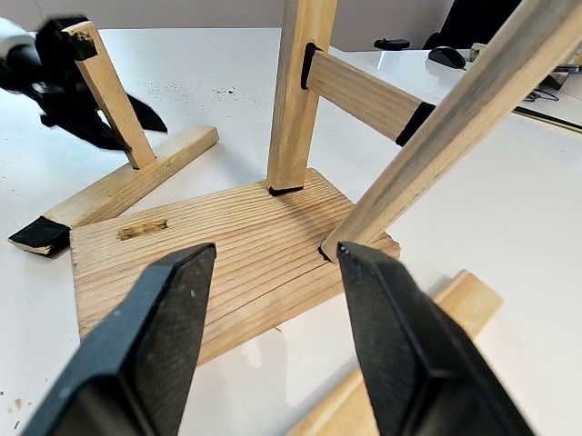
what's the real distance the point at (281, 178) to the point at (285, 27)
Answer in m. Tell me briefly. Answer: Going straight from the point at (281, 178) to the point at (285, 27) covers 0.111 meters.
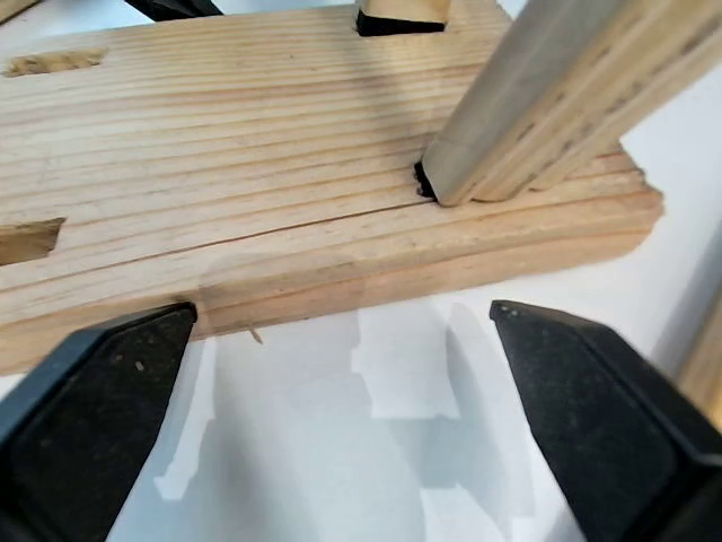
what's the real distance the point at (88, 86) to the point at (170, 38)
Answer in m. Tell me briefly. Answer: Going straight from the point at (88, 86) to the point at (170, 38) covers 0.040 meters.
